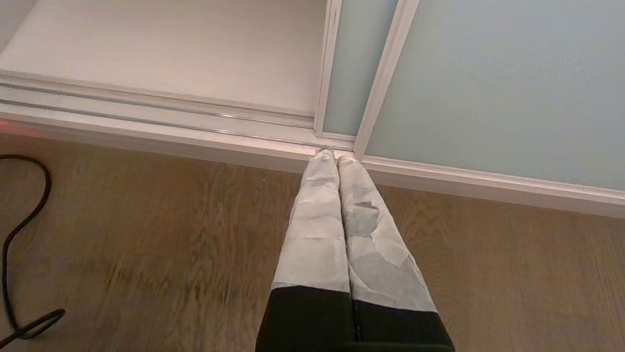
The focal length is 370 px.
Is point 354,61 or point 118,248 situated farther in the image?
point 118,248

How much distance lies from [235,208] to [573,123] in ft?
2.07

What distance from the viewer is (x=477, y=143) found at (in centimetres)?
67.2

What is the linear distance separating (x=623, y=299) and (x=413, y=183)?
0.48 metres

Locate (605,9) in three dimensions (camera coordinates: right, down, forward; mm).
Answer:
(337, -191, 433)

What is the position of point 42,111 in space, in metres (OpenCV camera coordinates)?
(-0.575, -0.136, 0.754)

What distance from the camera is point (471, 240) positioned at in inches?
30.79

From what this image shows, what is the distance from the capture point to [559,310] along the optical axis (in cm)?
73.1

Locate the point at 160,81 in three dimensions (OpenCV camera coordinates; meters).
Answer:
(-0.337, -0.208, 0.801)

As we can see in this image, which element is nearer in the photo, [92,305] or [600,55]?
[600,55]

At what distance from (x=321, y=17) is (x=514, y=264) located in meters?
0.72

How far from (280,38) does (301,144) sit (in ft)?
0.96

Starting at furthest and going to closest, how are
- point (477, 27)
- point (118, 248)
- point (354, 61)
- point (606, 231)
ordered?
point (606, 231) → point (118, 248) → point (354, 61) → point (477, 27)

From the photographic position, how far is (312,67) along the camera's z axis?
0.84 metres

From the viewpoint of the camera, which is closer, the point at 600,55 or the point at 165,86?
the point at 600,55

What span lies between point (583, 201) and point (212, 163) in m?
0.82

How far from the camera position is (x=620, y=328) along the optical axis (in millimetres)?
727

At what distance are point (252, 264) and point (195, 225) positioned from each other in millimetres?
144

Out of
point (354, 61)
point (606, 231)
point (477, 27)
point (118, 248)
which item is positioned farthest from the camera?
point (606, 231)

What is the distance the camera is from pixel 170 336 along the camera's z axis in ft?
2.11

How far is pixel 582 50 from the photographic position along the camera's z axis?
1.590 ft

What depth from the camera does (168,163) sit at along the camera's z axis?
2.632 feet

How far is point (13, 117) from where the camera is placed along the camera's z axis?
757 mm
